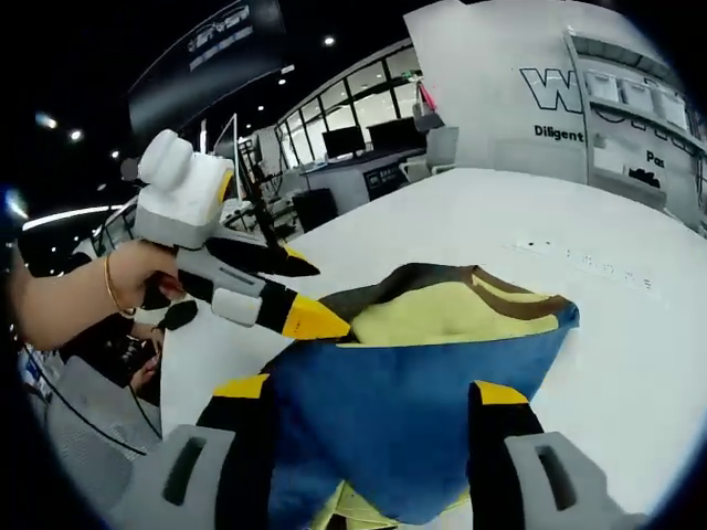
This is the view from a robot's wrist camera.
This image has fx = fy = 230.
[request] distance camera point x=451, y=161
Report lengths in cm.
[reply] 174.4 cm
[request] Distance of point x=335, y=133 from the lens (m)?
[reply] 2.379 m
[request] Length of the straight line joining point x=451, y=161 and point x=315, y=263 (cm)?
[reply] 183.2 cm
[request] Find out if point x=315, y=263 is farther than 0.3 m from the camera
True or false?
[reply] true
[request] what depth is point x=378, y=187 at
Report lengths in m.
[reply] 2.070 m
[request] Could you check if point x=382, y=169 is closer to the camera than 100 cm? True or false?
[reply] false
